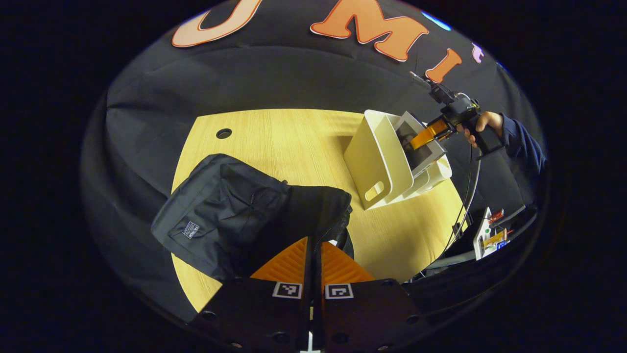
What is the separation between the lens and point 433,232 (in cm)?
43.8

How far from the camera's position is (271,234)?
1.003 feet

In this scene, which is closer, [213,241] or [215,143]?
[213,241]

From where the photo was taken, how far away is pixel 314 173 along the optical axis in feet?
1.537

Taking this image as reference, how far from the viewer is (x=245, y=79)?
1.278 ft

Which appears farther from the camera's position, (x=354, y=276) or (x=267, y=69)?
(x=267, y=69)

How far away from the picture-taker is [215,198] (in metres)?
0.302

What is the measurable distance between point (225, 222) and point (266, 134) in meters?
0.370

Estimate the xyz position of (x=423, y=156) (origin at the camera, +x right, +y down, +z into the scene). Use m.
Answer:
(0.297, -0.070, 0.337)

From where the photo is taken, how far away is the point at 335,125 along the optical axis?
0.613 meters

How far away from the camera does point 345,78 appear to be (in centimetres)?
45.6

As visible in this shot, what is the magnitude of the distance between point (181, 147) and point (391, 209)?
901mm

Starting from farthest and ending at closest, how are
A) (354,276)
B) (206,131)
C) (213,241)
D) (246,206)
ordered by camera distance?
(206,131)
(246,206)
(213,241)
(354,276)

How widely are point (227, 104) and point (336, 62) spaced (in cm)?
43.5

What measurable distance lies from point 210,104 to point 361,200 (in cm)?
67.1

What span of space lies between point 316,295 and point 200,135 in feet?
2.126

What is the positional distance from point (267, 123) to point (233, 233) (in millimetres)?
460

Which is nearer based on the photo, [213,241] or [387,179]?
[213,241]

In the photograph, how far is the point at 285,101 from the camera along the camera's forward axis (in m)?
0.545

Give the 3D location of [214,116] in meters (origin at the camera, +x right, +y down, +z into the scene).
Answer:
(-0.410, -0.300, 0.517)

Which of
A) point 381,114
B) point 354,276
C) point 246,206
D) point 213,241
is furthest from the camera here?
point 381,114

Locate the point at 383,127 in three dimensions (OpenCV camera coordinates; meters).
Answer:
(0.217, -0.178, 0.414)

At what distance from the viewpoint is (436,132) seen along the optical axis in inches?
10.64
